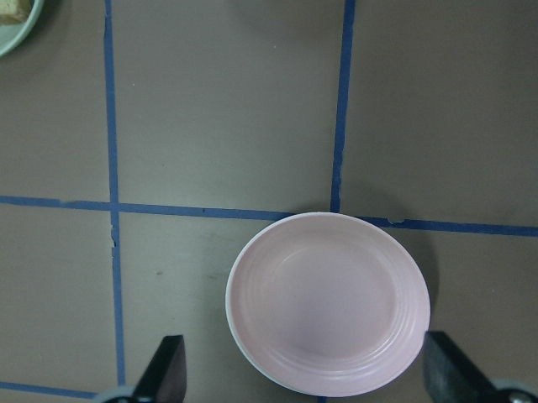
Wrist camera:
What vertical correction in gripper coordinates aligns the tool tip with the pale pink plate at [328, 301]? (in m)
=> down by 0.079
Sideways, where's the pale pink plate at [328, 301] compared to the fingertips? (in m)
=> right by 0.047
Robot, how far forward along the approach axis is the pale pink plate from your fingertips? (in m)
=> 0.256
